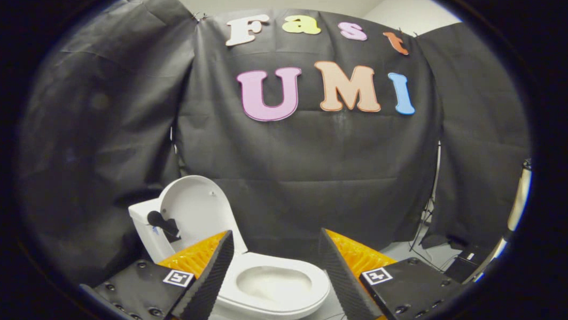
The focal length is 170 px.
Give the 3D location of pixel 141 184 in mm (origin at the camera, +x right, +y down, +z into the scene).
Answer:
(-562, 104, 519)

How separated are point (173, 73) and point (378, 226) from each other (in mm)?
1435

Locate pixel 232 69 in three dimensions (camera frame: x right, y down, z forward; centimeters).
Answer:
(-25.6, -53.1, 75.3)

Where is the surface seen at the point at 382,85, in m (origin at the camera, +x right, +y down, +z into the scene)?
(0.526, -0.456, 0.746)

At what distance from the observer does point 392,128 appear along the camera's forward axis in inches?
30.44

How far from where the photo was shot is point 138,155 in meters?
0.513

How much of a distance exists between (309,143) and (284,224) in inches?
18.55

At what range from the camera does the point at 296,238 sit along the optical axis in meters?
0.829

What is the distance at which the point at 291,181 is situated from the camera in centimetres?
80.2

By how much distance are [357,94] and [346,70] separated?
0.156m

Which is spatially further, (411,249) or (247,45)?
(411,249)

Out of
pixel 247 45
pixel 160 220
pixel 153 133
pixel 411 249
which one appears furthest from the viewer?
pixel 411 249

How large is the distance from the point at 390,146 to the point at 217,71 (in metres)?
0.993

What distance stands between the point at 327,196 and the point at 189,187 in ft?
1.988

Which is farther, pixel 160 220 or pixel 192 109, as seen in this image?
pixel 192 109

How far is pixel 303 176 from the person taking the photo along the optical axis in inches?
31.40

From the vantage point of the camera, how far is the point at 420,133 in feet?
2.538

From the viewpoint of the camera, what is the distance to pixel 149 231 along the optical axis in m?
0.308

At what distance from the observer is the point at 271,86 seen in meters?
0.754

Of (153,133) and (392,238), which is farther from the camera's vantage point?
(392,238)

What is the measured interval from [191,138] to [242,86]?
383 millimetres

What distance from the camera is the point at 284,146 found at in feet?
2.586

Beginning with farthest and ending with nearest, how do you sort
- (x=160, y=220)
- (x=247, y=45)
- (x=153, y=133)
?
(x=247, y=45)
(x=153, y=133)
(x=160, y=220)
